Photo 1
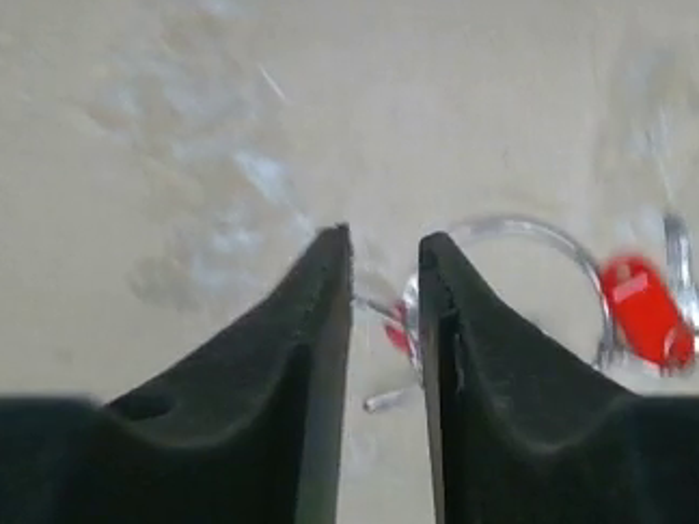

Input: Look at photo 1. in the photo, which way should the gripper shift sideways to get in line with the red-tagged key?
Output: right
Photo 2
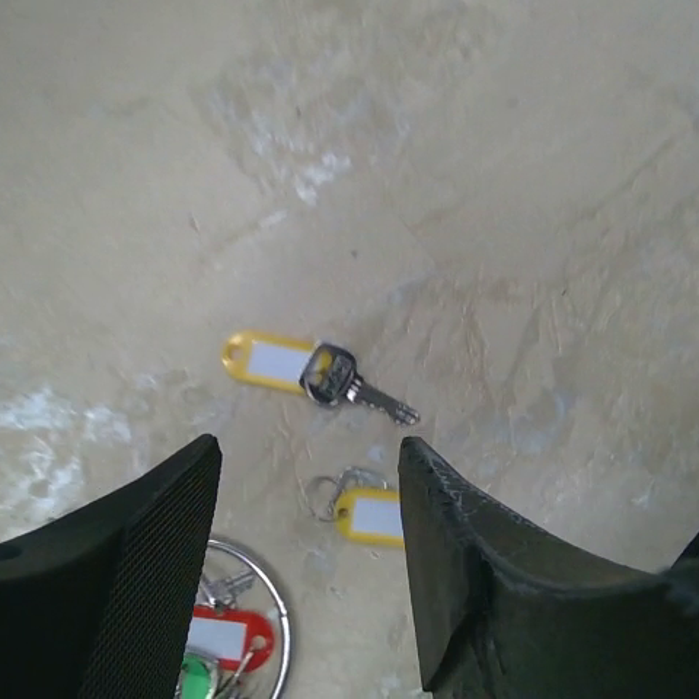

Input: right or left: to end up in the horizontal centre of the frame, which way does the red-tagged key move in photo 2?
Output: right
